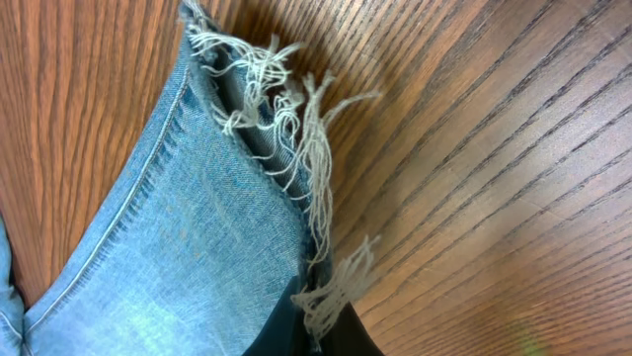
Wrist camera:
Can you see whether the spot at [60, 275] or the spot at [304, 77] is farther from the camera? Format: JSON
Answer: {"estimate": "spot at [60, 275]"}
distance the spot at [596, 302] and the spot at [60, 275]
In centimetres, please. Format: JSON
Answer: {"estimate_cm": 40.2}
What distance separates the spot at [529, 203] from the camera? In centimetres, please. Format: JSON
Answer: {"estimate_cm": 12.3}
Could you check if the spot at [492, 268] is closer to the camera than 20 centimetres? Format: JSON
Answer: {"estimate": true}
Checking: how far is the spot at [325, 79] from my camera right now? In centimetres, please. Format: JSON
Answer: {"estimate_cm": 12.1}
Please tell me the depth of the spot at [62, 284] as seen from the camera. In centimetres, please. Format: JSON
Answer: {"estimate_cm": 30.9}
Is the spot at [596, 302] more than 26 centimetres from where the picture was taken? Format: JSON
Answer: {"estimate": false}
